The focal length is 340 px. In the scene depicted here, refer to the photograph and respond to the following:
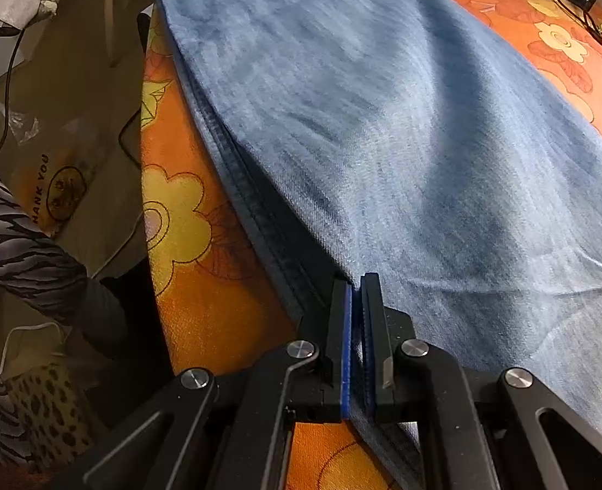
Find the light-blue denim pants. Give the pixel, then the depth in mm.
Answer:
(402, 136), 160 mm

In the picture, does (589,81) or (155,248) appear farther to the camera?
(589,81)

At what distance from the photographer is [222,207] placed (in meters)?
0.156

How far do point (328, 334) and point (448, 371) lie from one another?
0.111 feet

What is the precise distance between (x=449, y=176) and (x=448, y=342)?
0.080m

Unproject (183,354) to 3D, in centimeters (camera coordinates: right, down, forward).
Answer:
(-5.1, 4.8, 13.4)

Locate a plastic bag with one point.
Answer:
(53, 179)

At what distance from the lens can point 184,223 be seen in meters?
0.155

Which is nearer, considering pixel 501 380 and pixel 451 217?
pixel 501 380

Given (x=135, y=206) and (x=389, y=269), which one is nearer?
(x=389, y=269)

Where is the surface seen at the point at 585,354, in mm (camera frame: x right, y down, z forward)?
(133, 59, 113)

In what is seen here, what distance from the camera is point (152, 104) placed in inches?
7.28

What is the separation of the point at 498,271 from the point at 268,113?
13.9 centimetres

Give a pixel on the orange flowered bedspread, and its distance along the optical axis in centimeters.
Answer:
[195,277], 14.5 centimeters

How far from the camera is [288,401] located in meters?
0.070

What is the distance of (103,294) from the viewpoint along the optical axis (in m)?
0.386

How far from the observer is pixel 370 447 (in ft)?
0.377

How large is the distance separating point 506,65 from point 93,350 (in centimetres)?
59.9

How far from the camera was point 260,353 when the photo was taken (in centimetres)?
13.3

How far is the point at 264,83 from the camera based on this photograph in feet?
0.594
